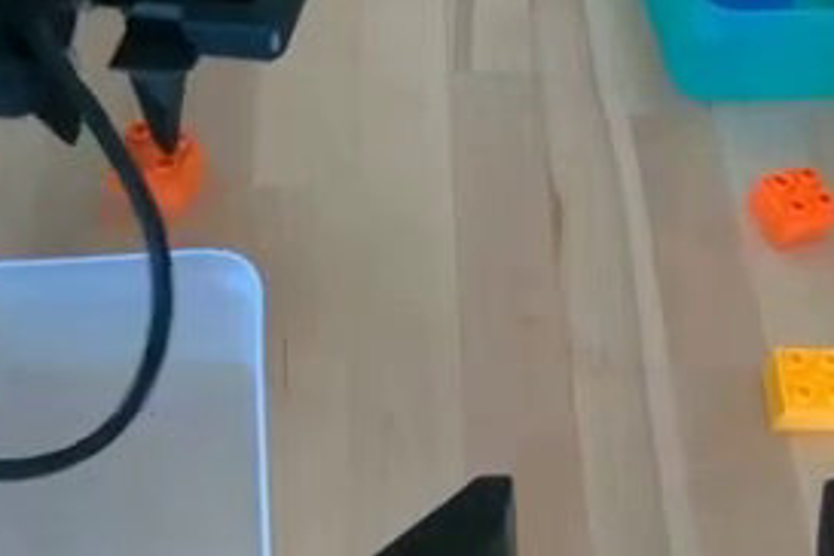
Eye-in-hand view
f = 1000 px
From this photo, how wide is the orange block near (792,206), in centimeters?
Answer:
3.8 centimeters
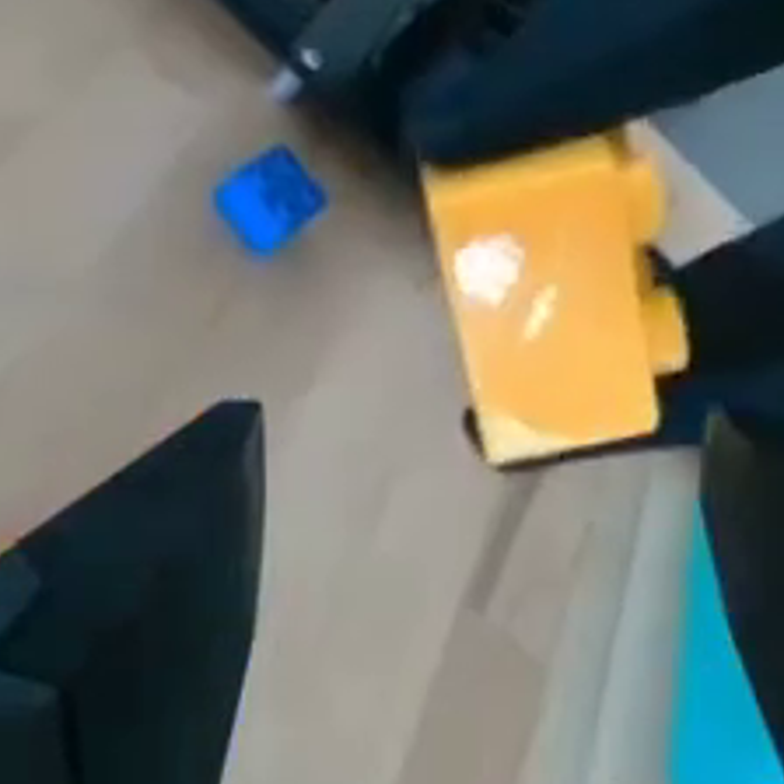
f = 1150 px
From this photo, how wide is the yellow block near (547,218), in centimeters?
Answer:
2.2 centimeters
